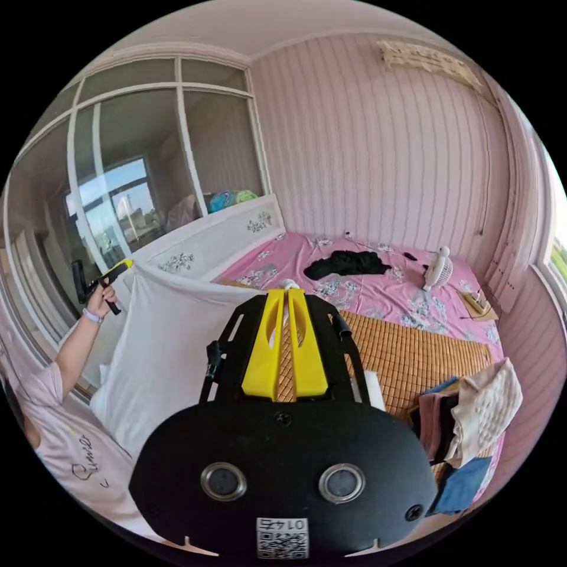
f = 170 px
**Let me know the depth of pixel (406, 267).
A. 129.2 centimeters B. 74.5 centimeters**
A

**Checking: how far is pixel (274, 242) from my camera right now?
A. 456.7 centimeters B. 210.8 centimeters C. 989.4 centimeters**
B

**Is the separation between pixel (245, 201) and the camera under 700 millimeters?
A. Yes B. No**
B

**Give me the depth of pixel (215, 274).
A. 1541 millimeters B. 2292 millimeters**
A

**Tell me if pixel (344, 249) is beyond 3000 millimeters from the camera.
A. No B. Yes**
A

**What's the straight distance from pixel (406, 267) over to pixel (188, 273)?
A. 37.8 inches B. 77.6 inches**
B

